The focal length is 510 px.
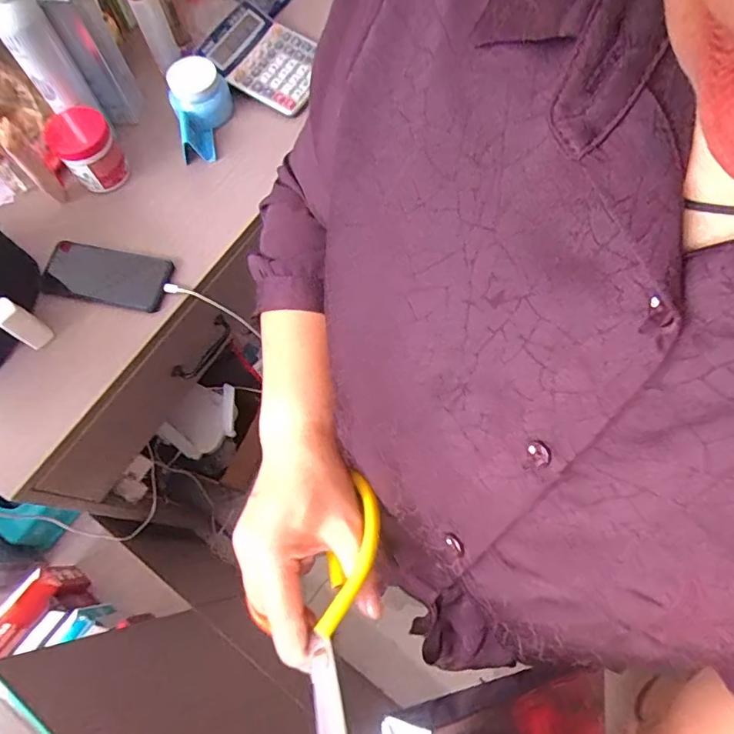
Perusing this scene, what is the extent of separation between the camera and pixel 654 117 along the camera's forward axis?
0.144 meters

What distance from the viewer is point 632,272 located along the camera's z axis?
170 millimetres

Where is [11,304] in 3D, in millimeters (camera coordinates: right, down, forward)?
(-412, -73, 588)

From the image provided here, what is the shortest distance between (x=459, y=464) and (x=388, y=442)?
0.146 feet

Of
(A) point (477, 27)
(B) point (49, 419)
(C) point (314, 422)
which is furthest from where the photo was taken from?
(B) point (49, 419)

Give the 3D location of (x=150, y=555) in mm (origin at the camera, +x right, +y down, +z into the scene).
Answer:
(-497, 434, 1168)

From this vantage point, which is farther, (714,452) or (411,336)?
(411,336)

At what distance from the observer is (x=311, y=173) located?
346 millimetres

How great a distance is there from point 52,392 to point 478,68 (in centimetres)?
64.5

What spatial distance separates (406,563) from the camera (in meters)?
0.404

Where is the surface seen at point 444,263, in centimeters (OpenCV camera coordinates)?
(3.4, -4.6, 22.4)

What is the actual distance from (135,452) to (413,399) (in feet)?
2.111

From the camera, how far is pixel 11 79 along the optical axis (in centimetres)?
69.3

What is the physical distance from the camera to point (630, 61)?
0.144 m

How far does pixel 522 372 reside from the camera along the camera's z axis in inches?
8.14

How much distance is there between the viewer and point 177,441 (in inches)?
42.43

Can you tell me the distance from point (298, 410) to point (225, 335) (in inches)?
17.61

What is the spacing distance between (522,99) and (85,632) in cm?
82.9

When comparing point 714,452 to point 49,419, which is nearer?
point 714,452

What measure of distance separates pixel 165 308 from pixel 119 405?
5.65 inches

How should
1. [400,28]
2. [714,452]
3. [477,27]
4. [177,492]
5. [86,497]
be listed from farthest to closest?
[177,492] → [86,497] → [400,28] → [477,27] → [714,452]

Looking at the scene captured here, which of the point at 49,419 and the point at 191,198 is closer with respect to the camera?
the point at 49,419

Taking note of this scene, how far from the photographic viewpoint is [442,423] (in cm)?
23.4
